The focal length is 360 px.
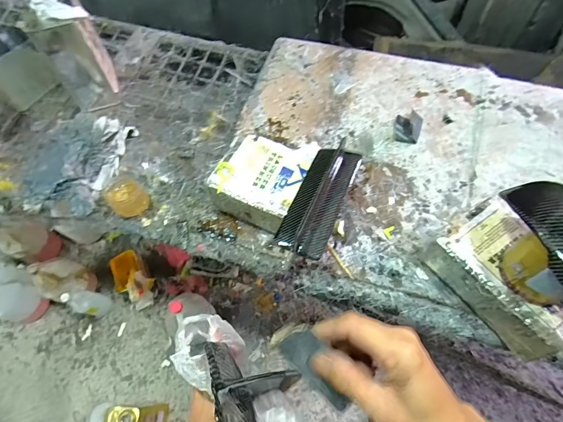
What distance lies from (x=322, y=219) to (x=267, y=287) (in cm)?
82.4

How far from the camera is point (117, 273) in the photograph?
1.42 meters

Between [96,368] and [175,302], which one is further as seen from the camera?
[96,368]

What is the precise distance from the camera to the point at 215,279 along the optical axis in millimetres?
1496

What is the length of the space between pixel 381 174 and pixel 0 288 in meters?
1.36

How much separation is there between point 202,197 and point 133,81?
438 millimetres

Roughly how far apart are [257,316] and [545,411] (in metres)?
0.99

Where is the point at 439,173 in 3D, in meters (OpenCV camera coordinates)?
(0.357, -0.086, 0.810)

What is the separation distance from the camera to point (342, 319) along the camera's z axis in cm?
26.6

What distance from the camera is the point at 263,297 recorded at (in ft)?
4.70

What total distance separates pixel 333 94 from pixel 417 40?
87.3 cm

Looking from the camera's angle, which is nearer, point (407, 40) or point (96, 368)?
point (96, 368)

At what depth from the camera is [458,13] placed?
1.71 m

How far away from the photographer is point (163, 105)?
0.98 meters

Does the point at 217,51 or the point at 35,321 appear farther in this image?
the point at 35,321

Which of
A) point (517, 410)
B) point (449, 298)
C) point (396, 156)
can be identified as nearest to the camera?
point (449, 298)

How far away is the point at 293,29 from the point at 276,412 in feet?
5.12

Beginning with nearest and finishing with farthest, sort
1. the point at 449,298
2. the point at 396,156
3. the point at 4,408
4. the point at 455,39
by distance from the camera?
the point at 449,298
the point at 396,156
the point at 4,408
the point at 455,39

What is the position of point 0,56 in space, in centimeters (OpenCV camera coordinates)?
(-70.4, -38.7, 92.7)

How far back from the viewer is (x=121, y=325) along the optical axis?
1.43m

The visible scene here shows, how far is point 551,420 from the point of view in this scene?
3.692 ft

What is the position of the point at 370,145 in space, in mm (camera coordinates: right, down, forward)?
(212, -156, 857)

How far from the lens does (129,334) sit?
1.42 meters
